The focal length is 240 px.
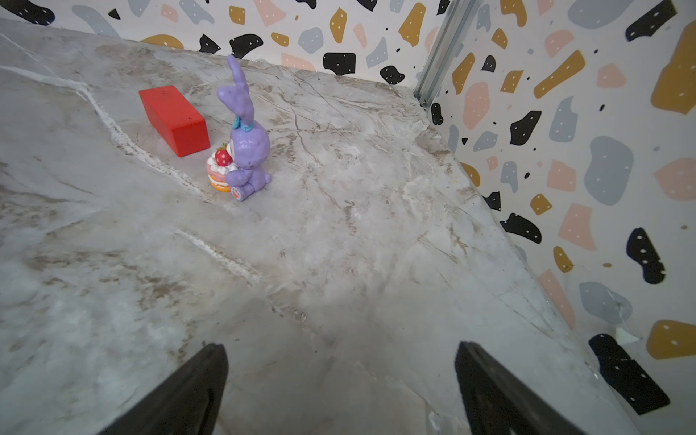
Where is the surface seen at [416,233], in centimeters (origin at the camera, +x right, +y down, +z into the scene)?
(6.8, 1.5, 22.6)

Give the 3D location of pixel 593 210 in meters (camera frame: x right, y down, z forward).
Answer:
(0.248, -0.005, 0.241)

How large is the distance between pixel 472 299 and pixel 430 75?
37.7 cm

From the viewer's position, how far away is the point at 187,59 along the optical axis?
31.0 centimetres

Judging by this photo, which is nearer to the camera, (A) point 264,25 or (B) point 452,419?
(B) point 452,419

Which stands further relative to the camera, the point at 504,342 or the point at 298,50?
the point at 298,50

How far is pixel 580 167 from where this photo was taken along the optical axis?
0.824 ft

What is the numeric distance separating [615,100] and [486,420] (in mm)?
300

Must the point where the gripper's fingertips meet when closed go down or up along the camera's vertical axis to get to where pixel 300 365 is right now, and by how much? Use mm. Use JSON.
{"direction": "down", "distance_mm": 31}

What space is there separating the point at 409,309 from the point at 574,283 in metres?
0.208

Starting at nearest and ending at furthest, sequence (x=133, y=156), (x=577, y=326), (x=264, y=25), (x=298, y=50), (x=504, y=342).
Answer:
(x=504, y=342) < (x=133, y=156) < (x=577, y=326) < (x=264, y=25) < (x=298, y=50)

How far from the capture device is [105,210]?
17.0 cm

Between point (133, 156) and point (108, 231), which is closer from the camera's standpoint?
point (108, 231)

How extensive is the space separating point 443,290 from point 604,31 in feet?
0.918

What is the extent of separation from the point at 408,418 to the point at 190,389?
12.1 centimetres

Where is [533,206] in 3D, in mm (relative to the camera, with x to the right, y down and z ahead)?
(229, -10, 293)

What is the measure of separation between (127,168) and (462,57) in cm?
46.0

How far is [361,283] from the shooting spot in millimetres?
182

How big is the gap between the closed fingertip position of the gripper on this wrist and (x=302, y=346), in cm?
6.4

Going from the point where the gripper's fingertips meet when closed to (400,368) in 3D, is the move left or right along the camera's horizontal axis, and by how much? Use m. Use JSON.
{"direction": "right", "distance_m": 0.036}

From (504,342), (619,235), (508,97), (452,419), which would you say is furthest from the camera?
(508,97)

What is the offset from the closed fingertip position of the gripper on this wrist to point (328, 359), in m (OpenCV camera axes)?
(-0.009, 0.030, 0.052)

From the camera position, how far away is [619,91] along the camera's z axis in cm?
22.4

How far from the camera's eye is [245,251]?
0.176 m

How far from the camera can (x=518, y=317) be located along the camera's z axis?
19.8 cm

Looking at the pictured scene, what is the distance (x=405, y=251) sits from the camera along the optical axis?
0.690 ft

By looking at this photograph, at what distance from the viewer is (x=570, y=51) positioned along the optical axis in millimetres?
259
